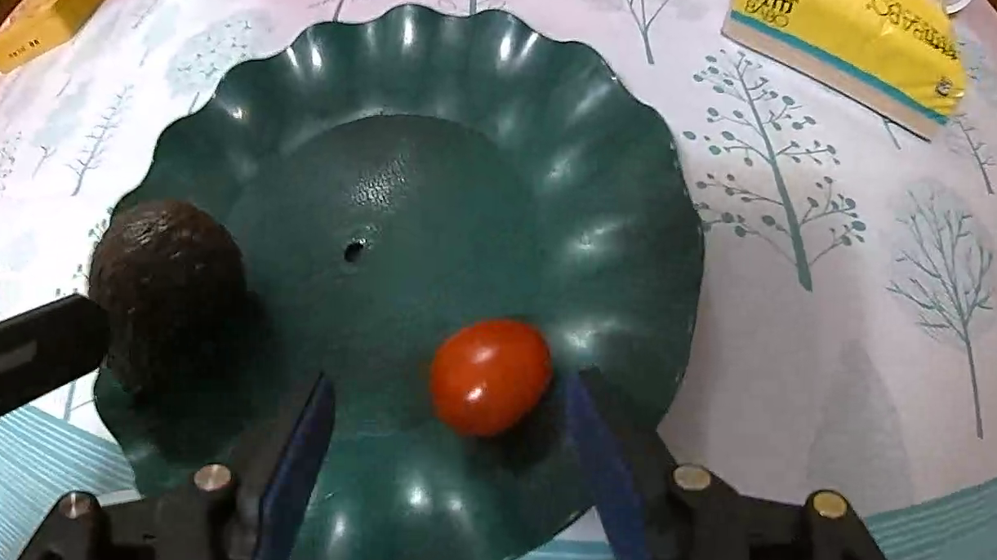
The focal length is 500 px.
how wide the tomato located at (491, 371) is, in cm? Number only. 3
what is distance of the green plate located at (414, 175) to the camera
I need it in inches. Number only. 8
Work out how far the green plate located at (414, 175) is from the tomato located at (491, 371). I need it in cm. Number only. 9
